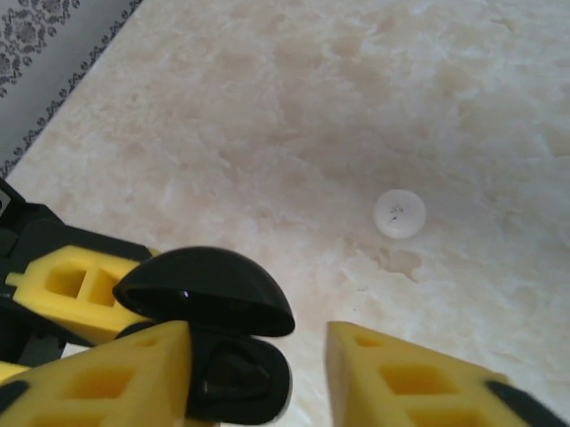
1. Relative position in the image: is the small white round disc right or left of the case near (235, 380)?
Right
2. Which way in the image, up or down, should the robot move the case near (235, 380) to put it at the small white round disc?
Up
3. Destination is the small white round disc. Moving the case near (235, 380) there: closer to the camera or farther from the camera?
Farther
